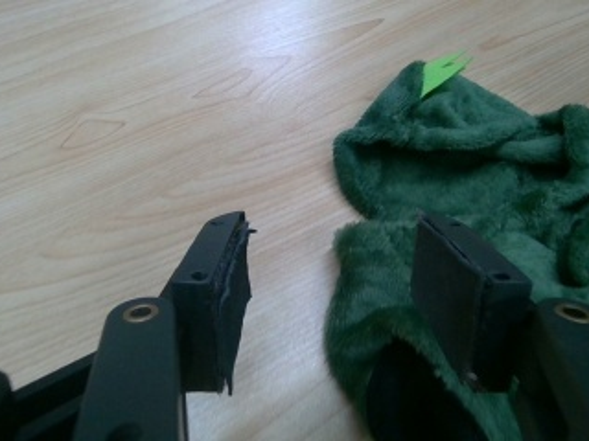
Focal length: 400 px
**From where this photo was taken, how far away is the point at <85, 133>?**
around 0.191m

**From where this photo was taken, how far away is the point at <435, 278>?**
around 0.088m

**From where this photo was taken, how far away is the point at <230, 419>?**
around 0.133m

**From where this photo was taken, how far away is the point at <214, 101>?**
around 0.207m

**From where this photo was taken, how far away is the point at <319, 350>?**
around 0.147m

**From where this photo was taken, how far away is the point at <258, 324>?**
around 0.150m

